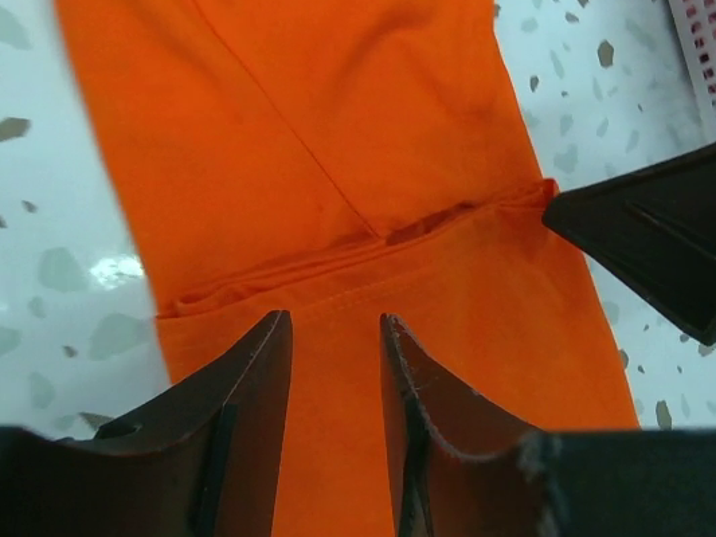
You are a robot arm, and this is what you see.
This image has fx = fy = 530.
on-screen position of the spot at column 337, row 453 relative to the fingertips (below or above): Below.
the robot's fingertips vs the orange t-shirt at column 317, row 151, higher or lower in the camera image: Lower.
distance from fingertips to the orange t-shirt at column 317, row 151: 4 in.
